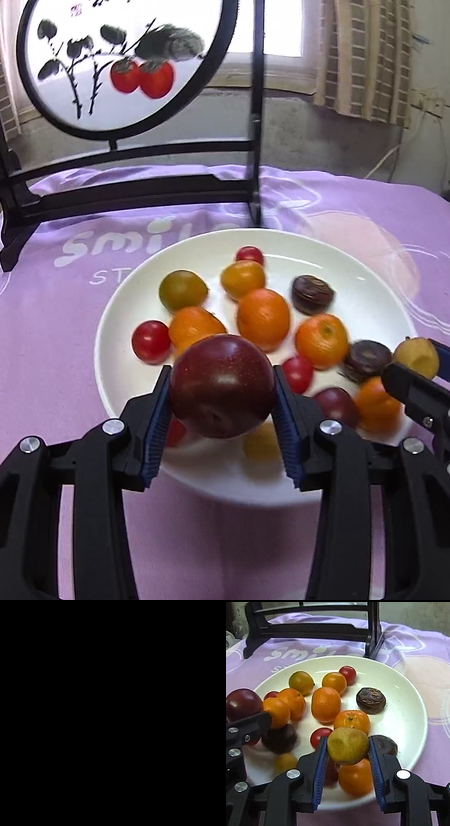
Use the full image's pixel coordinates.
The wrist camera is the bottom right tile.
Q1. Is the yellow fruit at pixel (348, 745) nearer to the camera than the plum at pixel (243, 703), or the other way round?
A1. Pretty sure it's the yellow fruit.

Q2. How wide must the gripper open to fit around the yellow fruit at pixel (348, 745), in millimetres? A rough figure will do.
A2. 27 millimetres, roughly.

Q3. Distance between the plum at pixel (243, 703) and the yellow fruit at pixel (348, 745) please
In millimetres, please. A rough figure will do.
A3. Somewhere around 91 millimetres.

